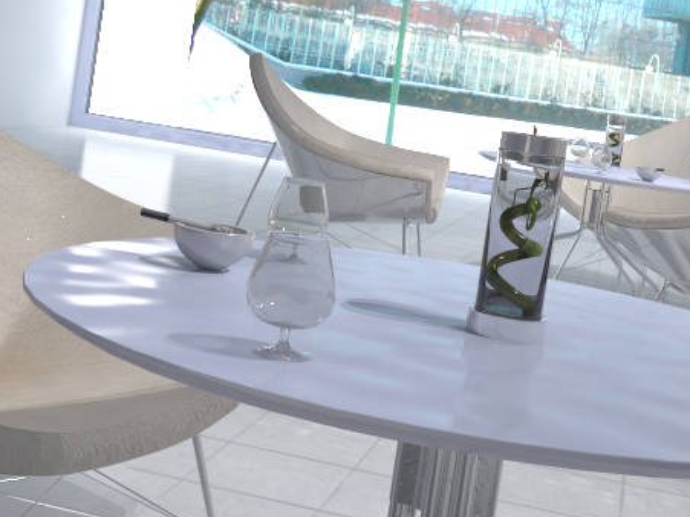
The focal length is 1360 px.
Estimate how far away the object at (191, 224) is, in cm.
138.0
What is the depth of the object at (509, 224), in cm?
124.8
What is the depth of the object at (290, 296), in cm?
102.6
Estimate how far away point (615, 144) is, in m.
4.517
